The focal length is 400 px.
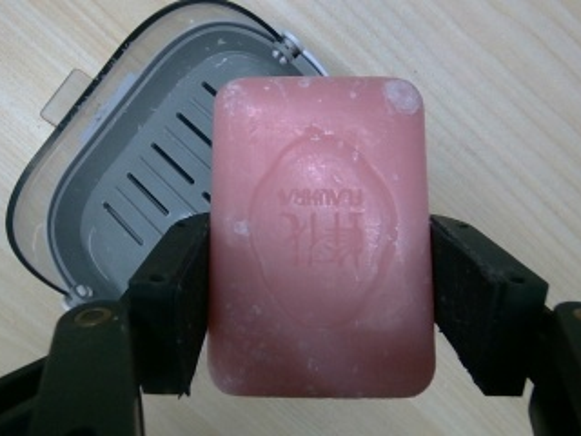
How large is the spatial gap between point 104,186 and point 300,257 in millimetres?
116

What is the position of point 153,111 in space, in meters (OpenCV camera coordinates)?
(-0.057, -0.044, 0.164)

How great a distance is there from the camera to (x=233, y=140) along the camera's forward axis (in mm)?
90

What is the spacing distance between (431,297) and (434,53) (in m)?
0.14

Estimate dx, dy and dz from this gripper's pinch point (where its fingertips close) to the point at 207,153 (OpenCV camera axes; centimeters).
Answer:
(-4.0, -3.2, 4.7)

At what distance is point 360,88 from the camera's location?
0.09 meters

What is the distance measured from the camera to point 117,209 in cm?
16.5

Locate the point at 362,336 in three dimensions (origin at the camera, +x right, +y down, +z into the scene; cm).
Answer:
(1.6, 2.6, 8.7)

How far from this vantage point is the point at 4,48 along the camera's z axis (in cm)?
18.5

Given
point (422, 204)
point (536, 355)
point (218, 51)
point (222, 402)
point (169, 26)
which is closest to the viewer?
point (536, 355)

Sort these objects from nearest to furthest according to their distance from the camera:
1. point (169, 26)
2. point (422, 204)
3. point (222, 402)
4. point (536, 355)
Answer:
point (536, 355)
point (422, 204)
point (169, 26)
point (222, 402)

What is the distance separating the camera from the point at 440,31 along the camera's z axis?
186 millimetres

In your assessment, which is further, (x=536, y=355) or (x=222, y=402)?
(x=222, y=402)

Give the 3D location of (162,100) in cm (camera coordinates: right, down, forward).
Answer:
(-5.3, -4.9, 16.3)

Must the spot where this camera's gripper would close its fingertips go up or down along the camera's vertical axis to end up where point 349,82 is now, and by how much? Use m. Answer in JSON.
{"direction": "up", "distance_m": 0.038}

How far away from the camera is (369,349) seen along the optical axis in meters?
0.09

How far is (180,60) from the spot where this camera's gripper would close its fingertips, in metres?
0.10

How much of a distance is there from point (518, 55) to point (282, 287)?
0.578ft

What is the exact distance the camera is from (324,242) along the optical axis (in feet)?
0.29

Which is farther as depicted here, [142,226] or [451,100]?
[451,100]

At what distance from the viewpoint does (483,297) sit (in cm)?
7.3

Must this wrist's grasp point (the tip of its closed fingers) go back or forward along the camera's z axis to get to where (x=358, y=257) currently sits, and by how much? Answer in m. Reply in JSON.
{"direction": "back", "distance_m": 0.025}

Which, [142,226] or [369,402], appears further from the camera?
[369,402]

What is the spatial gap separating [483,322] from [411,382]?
0.078 ft

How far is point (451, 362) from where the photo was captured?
0.677 feet

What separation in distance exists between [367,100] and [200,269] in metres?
0.05

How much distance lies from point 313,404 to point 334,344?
0.14 meters
